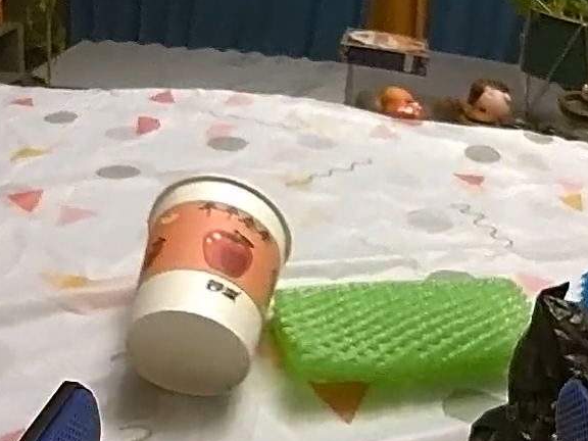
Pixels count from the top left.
Can you see the paper cup? (yes/no)
Yes
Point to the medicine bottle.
No medicine bottle visible
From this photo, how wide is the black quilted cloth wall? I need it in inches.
Not visible
